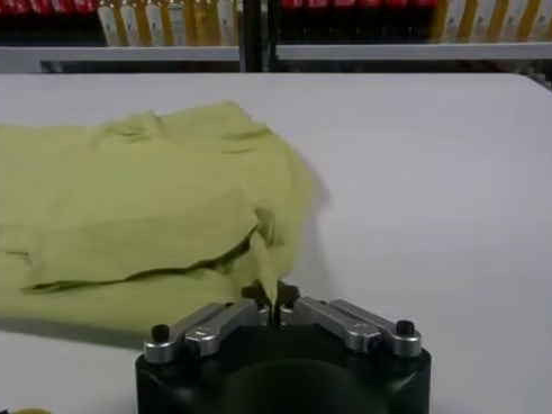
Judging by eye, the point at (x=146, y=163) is 15.2 inches from the camera.
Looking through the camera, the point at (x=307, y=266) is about 11.1 inches away.
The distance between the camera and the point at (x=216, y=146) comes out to 16.5 inches.
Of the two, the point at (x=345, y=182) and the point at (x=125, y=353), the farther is the point at (x=345, y=182).
